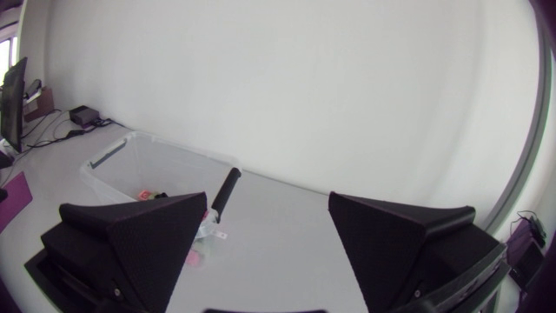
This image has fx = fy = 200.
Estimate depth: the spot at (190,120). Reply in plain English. Measured from the camera, the spot at (190,120) is 64.2 cm away.
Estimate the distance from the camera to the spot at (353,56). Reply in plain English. The z-distance from the camera to the spot at (353,56) is 44.1 cm.
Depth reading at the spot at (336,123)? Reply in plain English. From where the picture was taken, the spot at (336,123) is about 52.4 cm away.
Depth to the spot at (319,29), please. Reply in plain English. Looking through the camera, the spot at (319,29) is about 43.3 cm away.
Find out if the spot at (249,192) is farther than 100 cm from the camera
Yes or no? no
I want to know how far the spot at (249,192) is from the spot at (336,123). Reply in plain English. Taking depth into account, the spot at (249,192) and the spot at (336,123) are 31.5 cm apart.
